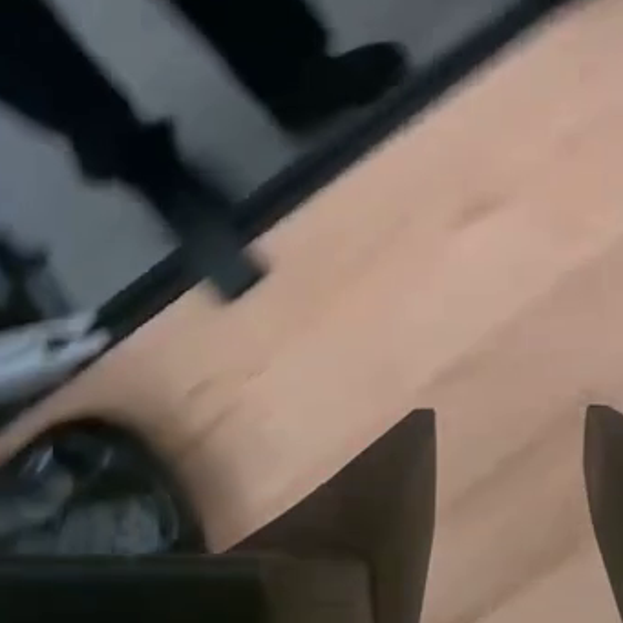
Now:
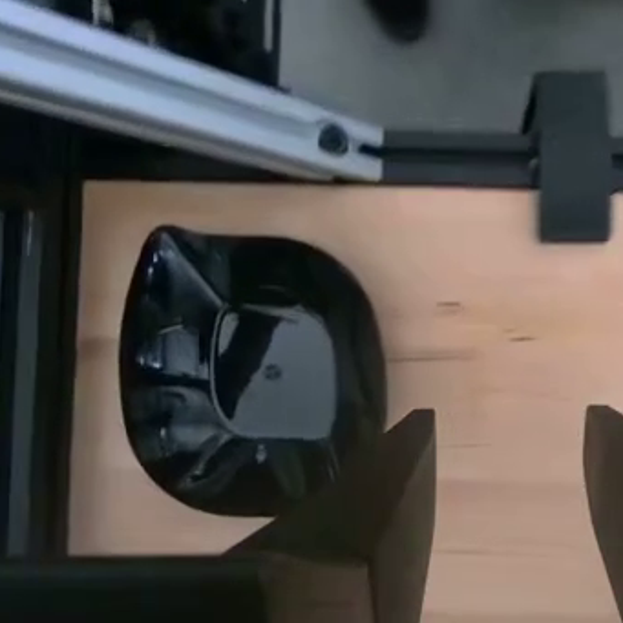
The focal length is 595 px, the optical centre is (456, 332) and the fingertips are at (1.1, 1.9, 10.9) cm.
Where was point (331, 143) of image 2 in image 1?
[56, 345]
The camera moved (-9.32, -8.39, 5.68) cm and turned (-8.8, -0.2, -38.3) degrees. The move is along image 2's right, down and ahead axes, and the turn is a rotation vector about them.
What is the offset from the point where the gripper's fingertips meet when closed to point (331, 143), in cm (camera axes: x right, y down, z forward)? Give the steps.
In image 1: (56, 345)
Lens distortion: small
Without the rotation = (56, 345) rotated by (8.8, 0.2, 38.3) degrees = (153, -2)
Disparity in x = 153 − 331 = -178 px
Pixels from centre = 153 − 456 = -303 px
Depth = (focal length × move right − pixels from centre × move ahead) / disparity = (595 × (-9.32) − (-303) × 5.68) / (-178) = (-5545.4 − (-1721.04)) / (-178) = -3824.36 / (-178) = 21.5 cm
Right of the camera = (x − centre x) × depth / focal length = (331 − 456) × 21.5 / 595 = -4.5 cm
Down from the camera = (y − centre y) × depth / focal length = (143 − 332) × 21.5 / 595 = -6.8 cm
Offset = (right, down, depth) − fingertips = (-4.5, -6.8, 21.5) − (1.1, 1.9, 10.9) = (-5.6, -8.7, 10.6) cm
Between the fingers? no
